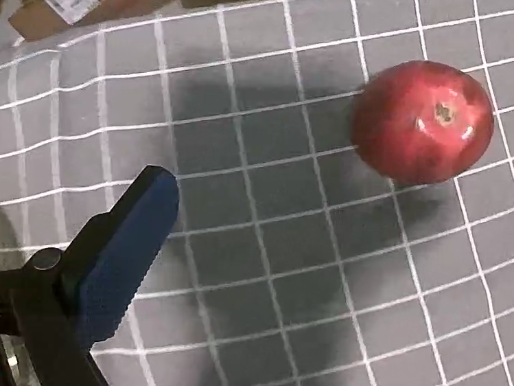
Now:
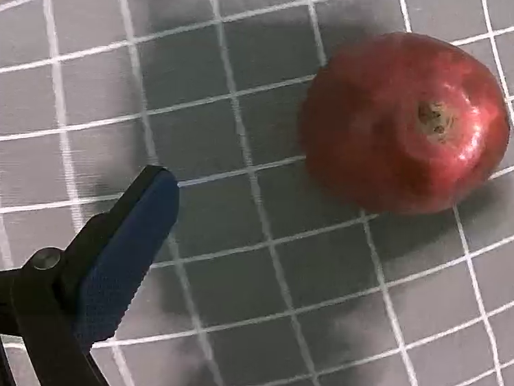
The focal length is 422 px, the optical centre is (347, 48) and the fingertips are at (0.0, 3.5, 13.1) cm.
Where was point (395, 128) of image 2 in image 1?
[419, 118]
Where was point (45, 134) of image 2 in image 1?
[155, 126]
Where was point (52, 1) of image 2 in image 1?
[162, 26]
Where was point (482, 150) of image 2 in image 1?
[475, 134]
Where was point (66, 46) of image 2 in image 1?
[173, 61]
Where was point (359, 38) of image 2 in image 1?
[391, 65]
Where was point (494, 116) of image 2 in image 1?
[483, 112]
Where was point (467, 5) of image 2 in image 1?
[468, 45]
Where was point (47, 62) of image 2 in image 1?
[156, 72]
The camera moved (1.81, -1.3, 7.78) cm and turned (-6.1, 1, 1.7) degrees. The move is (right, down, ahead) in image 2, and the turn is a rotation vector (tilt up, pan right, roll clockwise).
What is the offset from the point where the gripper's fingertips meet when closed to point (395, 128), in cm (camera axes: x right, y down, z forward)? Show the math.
Same point in image 1: (419, 118)
Lens distortion: small
Corrected for the turn = (419, 118) rotated by (6.1, -1, -1.7) degrees = (412, 70)
Shift in y = 70 - 128 = -58 px
Pixels from centre = 70 - 48 = 22 px
Depth = (focal length · move down - pixels from centre · move ahead) / shift = (422 · (-1.3) - 22 · 7.78) / (-58) = (-548.6 - 171.16) / (-58) = -719.76 / (-58) = 12.4 cm
Right of the camera = (x - centre x) · depth / focal length = (395 - 347) · 12.4 / 422 = 1.4 cm
Down from the camera = (y - centre y) · depth / focal length = (128 - 48) · 12.4 / 422 = 2.4 cm
From the fingertips = (right, down, depth) - fingertips = (1.4, 2.4, 12.4) - (0.0, 3.5, 13.1) = (1.4, -1.1, -0.7) cm
Would closing now pinch that exact spot? maybe
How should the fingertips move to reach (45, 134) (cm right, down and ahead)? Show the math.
Same point in image 1: (155, 126)
Lens distortion: too large to triangulate
Estimated depth ≈ 15.0 cm
Right of the camera ≈ -13.5 cm
Down from the camera ≈ 3.8 cm
From the fingertips = (right, down, depth) - fingertips = (-13.5, 3.8, 15.0) - (0.0, 3.5, 13.1) = (-13.5, 0.3, 1.9) cm
Would closing now pinch that exact spot? no
